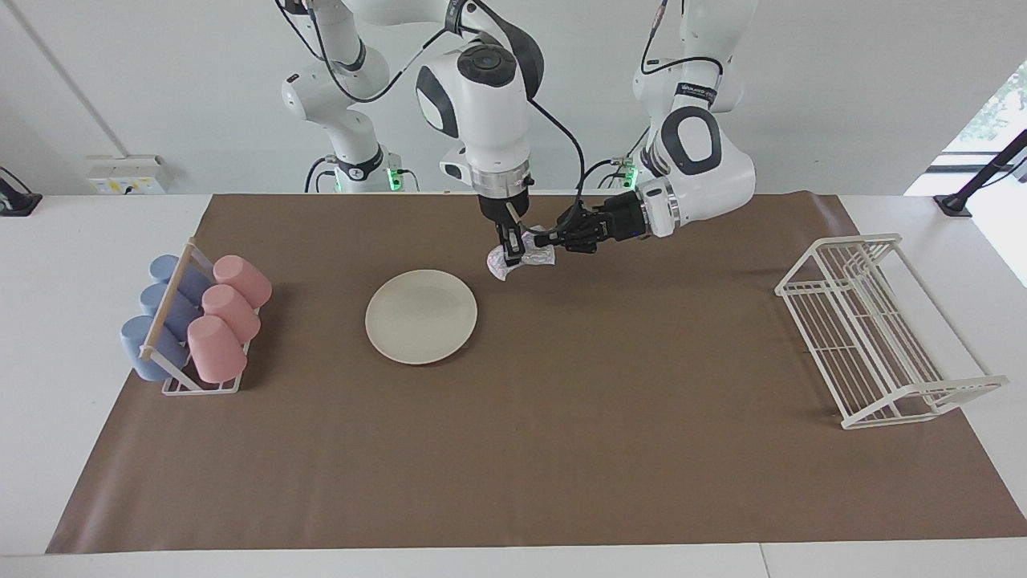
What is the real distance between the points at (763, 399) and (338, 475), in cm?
78.8
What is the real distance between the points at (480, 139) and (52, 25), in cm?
169.8
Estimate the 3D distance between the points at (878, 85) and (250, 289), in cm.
209.7
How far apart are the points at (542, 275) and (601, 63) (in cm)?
91.9
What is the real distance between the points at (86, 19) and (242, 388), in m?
1.340
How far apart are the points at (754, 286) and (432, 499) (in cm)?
80.4
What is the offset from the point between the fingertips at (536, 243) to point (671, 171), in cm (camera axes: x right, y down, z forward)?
21.4, -11.0, -4.9
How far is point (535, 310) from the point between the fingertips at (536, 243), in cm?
24.6
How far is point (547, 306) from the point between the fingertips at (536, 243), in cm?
25.2
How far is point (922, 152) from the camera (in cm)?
199.3
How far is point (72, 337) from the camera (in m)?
0.986
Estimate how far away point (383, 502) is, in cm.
82.2
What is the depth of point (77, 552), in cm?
76.8
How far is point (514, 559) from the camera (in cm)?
77.2
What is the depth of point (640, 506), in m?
0.824
